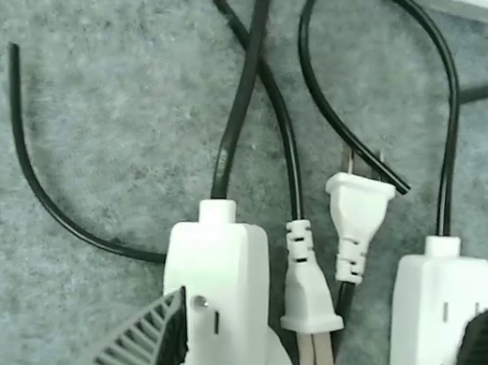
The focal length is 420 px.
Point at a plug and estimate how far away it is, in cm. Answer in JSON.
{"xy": [311, 317], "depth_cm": 13.4}
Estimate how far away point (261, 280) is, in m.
0.121
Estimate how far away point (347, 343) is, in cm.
15.3
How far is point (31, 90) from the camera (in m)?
0.140
